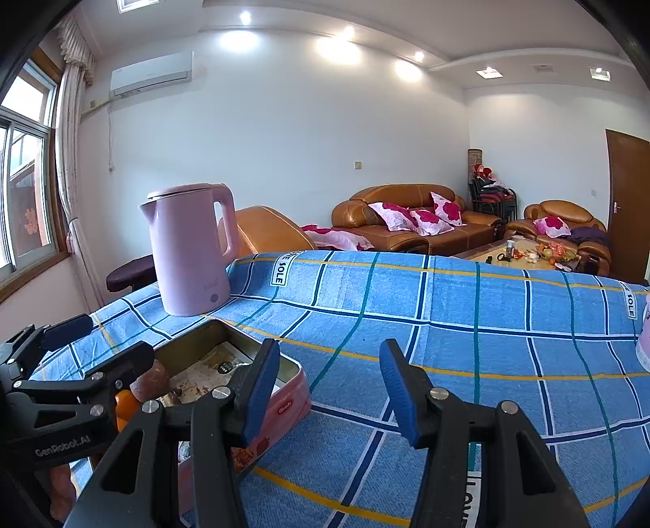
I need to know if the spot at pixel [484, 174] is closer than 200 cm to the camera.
nope

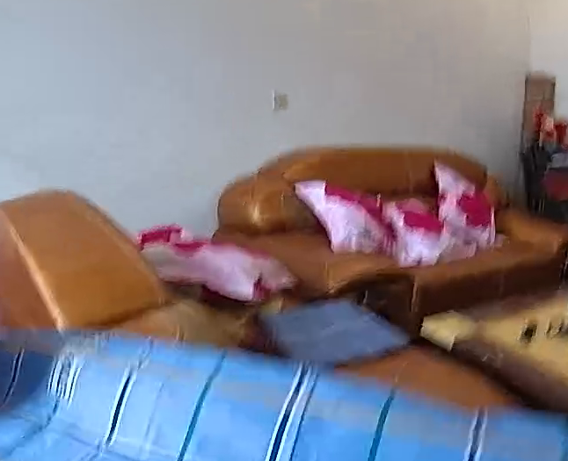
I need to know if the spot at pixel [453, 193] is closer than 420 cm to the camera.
yep

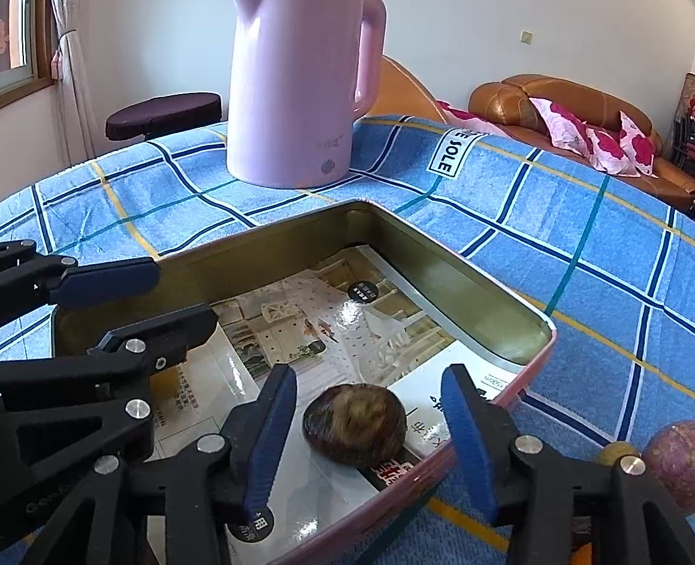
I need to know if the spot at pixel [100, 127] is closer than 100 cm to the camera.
nope

